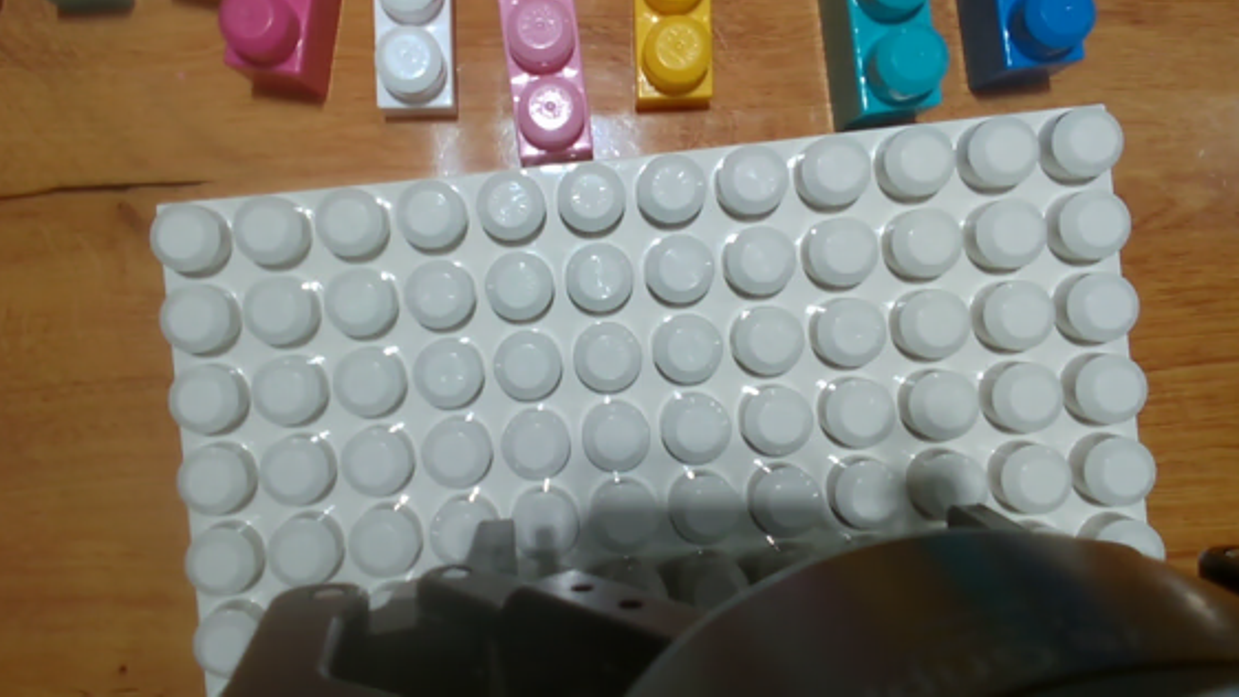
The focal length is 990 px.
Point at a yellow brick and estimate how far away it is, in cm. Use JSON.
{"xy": [669, 65], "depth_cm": 38.8}
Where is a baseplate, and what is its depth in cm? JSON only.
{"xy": [371, 545], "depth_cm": 38.4}
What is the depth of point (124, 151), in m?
0.429
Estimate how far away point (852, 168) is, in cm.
38.5
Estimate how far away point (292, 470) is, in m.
0.391
